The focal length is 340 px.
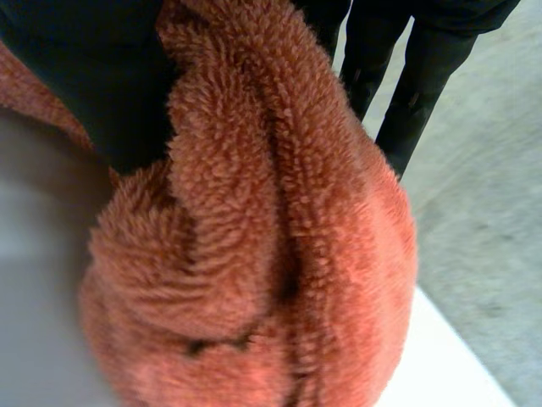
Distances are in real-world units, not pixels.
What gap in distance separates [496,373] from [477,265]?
6.73 inches

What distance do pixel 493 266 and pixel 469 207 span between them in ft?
0.349

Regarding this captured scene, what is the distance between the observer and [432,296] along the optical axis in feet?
1.956

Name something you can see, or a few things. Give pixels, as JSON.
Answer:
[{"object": "orange cloth", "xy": [279, 253]}]

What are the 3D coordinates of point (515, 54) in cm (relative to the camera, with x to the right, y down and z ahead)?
(43.5, -25.7, 58.1)

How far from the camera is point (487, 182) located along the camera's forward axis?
57.8 centimetres

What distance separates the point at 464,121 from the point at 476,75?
89 millimetres

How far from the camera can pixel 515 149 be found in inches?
22.17

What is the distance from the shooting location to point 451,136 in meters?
0.618

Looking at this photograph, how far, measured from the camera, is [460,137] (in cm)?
61.0

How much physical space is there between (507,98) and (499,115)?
0.032m

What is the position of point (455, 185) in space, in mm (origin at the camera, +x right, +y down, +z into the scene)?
(341, -28, 604)

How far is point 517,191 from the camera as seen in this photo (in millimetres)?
555

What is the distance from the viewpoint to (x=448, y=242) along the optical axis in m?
0.597

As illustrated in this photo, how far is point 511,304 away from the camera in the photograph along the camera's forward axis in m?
0.537
